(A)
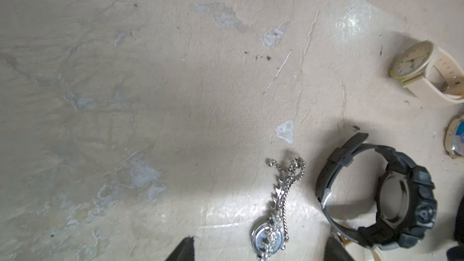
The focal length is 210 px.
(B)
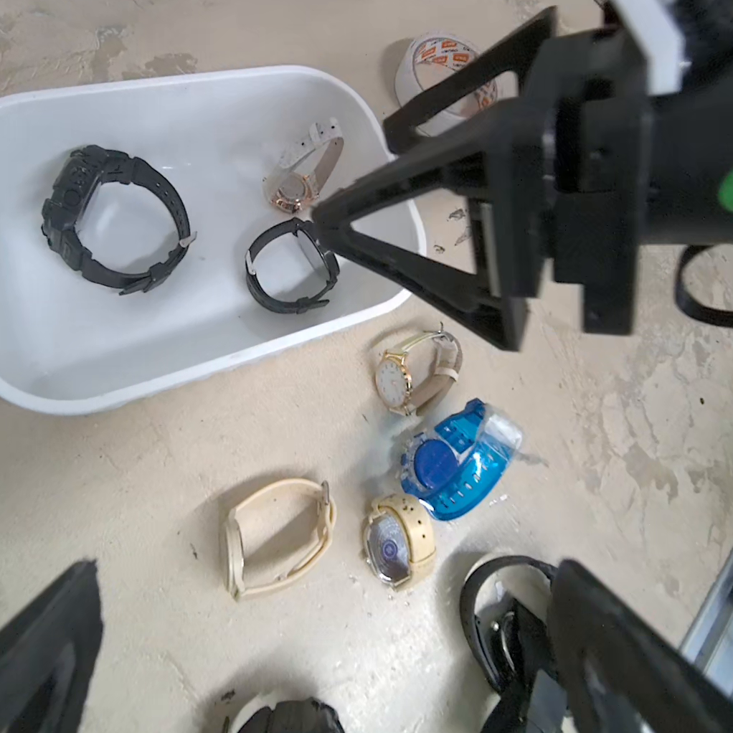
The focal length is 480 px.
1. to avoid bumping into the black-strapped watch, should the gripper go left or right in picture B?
right
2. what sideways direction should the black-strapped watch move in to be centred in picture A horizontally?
left
